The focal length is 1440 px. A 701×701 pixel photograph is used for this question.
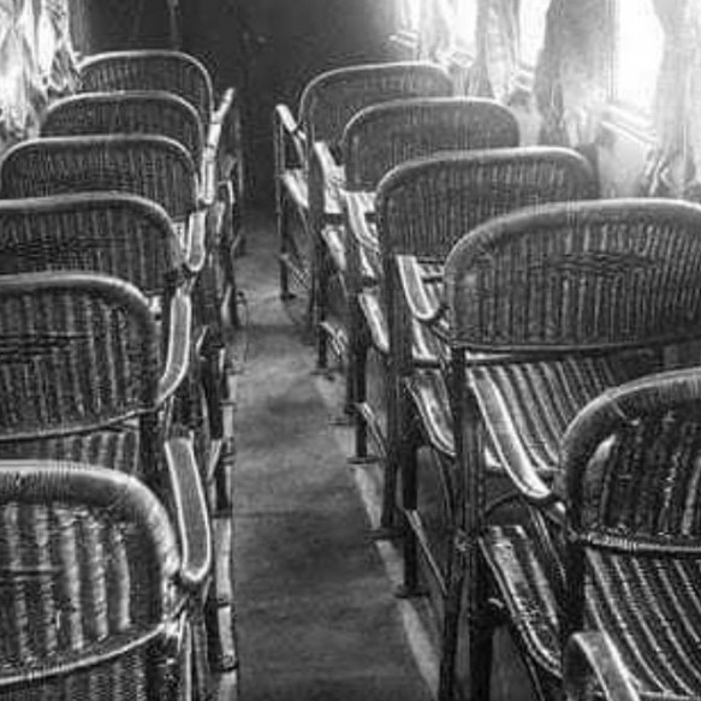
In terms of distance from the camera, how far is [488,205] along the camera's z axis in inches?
131

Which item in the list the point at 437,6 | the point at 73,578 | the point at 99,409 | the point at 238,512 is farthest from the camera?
the point at 437,6

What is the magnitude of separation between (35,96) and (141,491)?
477 cm

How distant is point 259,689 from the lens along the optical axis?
313 cm

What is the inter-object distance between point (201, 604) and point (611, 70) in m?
2.59

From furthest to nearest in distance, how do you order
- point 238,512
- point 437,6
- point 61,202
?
point 437,6, point 238,512, point 61,202

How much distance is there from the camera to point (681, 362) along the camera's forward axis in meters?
3.44

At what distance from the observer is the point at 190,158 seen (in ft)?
14.1

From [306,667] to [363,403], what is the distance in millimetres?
1206

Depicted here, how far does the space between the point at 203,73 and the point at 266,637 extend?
355 centimetres

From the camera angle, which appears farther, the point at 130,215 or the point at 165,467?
the point at 130,215

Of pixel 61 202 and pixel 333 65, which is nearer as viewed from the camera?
pixel 61 202

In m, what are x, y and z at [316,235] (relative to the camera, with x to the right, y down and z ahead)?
(-0.12, -0.40, 4.92)

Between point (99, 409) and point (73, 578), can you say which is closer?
point (73, 578)

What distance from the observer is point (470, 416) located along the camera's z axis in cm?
271

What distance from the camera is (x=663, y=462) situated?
1.81 m

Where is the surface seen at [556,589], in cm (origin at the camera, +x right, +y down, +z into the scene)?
(33, 38, 230)

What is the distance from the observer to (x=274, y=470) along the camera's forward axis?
14.5 ft

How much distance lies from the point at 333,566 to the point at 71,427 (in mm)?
1300

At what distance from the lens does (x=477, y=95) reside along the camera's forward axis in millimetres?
5648

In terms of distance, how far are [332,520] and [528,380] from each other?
1.03 meters

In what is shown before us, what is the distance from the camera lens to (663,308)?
266cm

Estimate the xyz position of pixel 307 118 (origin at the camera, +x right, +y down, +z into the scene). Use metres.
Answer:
(-0.16, -0.87, 5.38)
